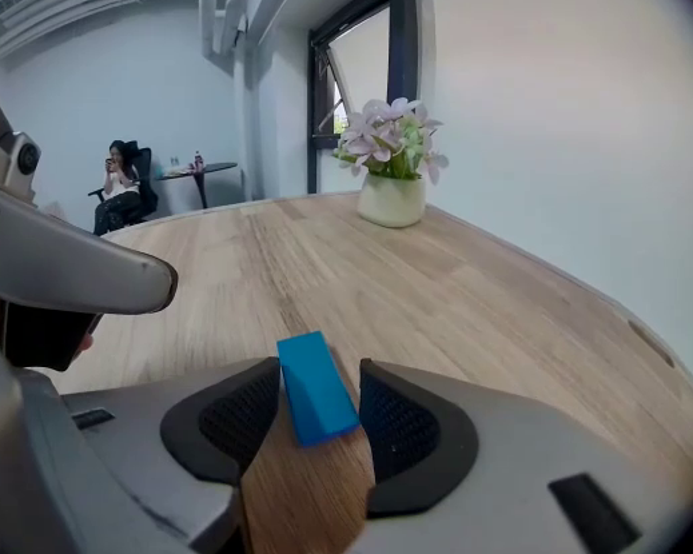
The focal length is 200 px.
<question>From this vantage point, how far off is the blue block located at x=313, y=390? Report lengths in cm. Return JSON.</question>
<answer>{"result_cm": 9.7}</answer>
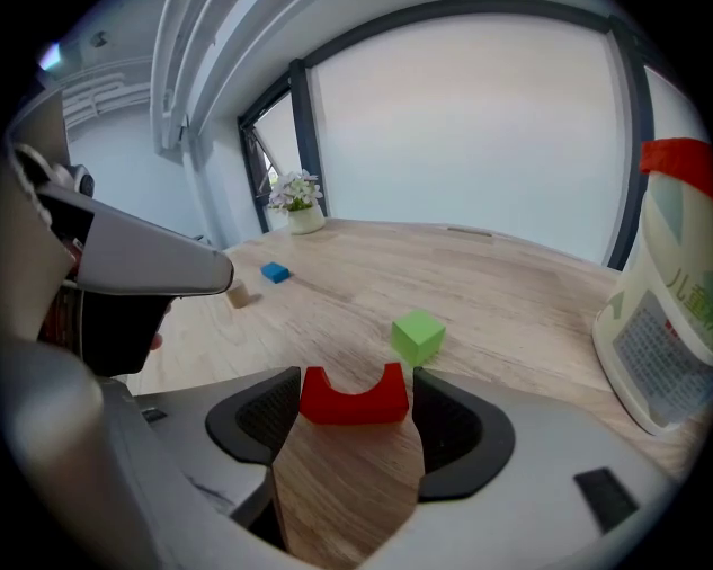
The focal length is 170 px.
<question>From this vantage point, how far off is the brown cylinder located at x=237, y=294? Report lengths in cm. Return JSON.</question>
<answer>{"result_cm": 20.3}</answer>
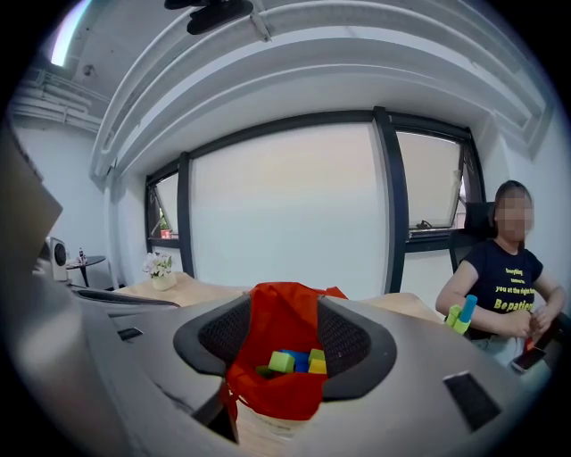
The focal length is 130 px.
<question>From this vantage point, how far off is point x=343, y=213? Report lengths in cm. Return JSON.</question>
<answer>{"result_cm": 78.0}</answer>
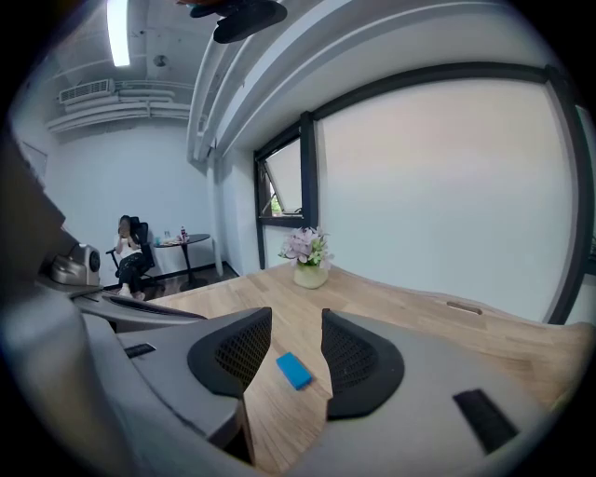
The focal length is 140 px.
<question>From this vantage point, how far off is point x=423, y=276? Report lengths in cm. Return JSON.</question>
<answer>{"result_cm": 57.5}</answer>
